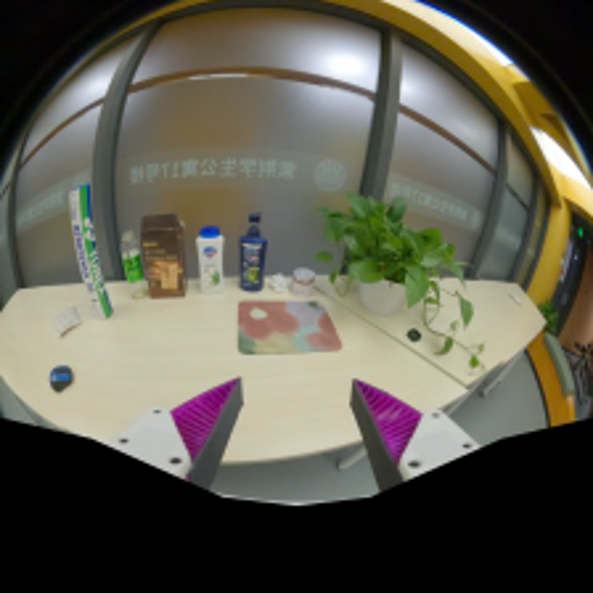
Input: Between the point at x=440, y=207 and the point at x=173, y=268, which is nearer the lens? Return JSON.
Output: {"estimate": "point at x=173, y=268"}
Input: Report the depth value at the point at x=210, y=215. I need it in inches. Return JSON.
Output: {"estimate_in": 28.9}
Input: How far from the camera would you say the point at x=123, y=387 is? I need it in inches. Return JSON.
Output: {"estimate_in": 13.8}
